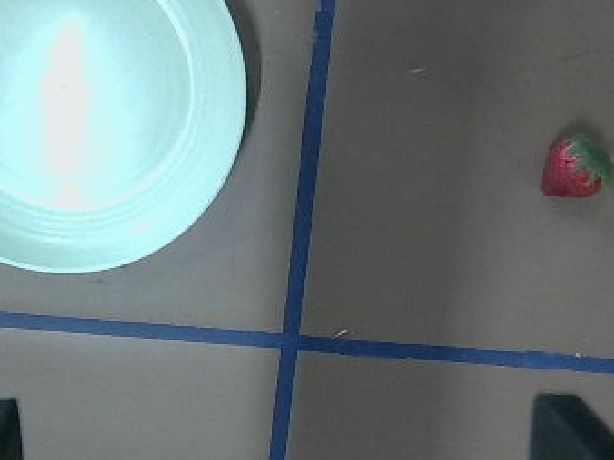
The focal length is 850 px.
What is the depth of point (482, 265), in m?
0.474
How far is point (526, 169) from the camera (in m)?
0.456
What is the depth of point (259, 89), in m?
0.448
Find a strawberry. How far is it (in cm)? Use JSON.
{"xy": [580, 165], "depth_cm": 42.3}
